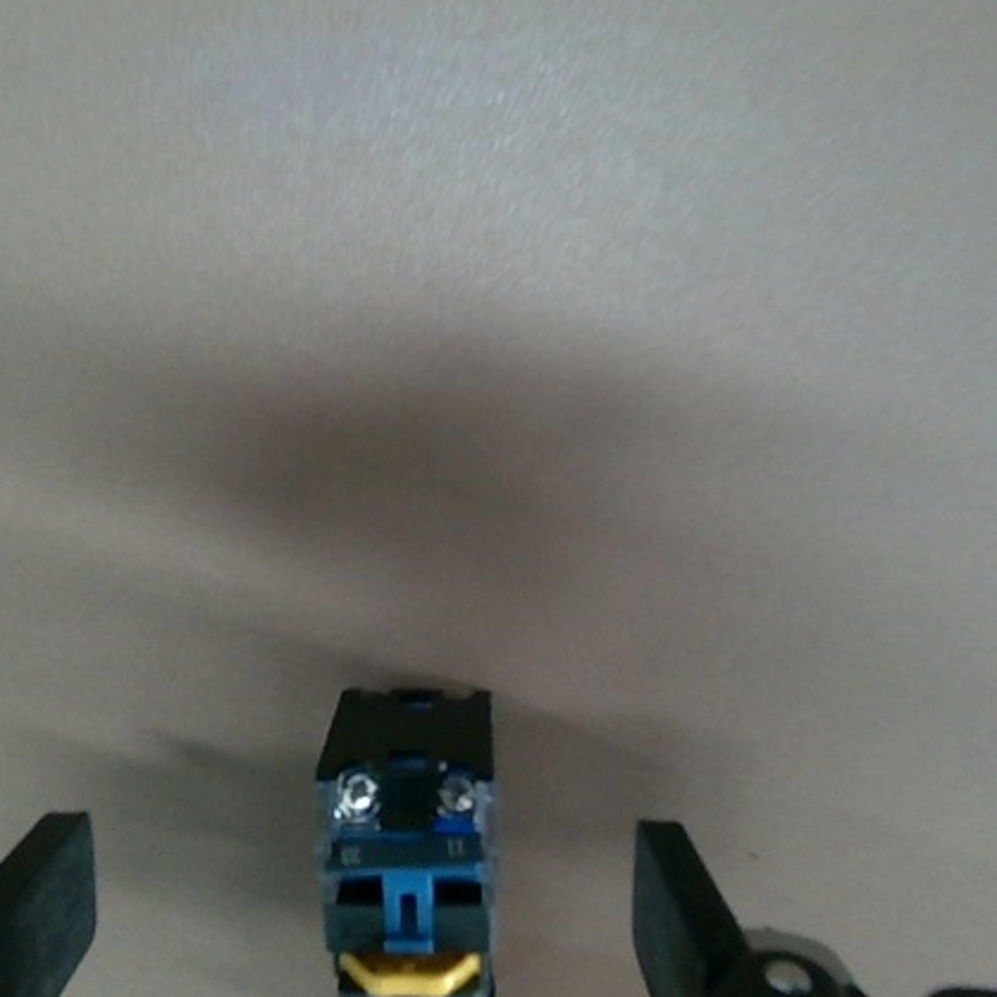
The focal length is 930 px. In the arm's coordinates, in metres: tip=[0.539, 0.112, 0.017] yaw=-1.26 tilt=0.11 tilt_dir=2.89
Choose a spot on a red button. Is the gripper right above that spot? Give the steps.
Red button: pixel (409, 874)
Spot straight below the gripper: (372, 842)
Error right in the image ≈ 0.008 m
Error up in the image ≈ 0.003 m
Image right, in the arm's axes = (cos(yaw), sin(yaw)) = (cos(-1.26), sin(-1.26)) = (0.306, -0.952)
Image up, in the arm's axes = (-sin(yaw), cos(yaw)) = (0.952, 0.306)
Move = error right × image right + error up × image up = 0.008 × (0.306, -0.952) + 0.003 × (0.952, 0.306) = (0.005, -0.007) m
Goal = tip + move = (0.539, 0.112) + (0.005, -0.007) = (0.544, 0.105) m
Length of the move = √(0.005² + (-0.007)²) = 0.009 m
Lined up (within 0.02 m)? 0.009 < 0.02, so yes
